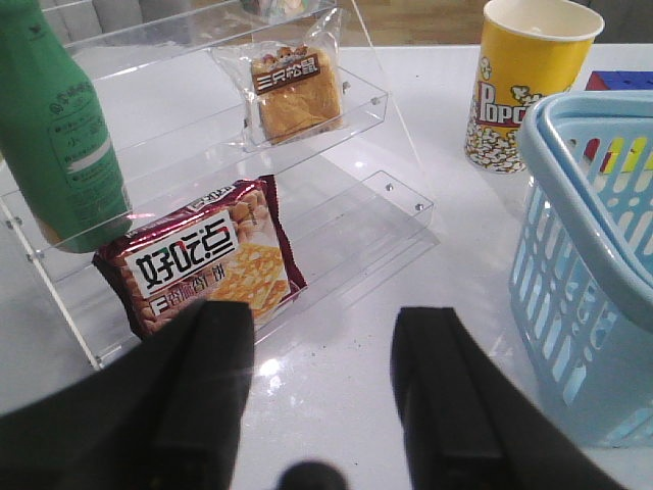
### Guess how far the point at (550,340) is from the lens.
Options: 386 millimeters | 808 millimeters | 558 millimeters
386 millimeters

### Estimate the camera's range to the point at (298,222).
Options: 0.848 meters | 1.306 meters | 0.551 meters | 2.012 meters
0.551 meters

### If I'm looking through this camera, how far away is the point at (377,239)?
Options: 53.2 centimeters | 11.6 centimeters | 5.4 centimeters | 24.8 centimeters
53.2 centimeters

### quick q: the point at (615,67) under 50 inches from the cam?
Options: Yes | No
Yes

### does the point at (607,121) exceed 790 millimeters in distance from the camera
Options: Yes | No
No

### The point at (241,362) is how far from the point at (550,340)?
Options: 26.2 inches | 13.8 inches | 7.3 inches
13.8 inches

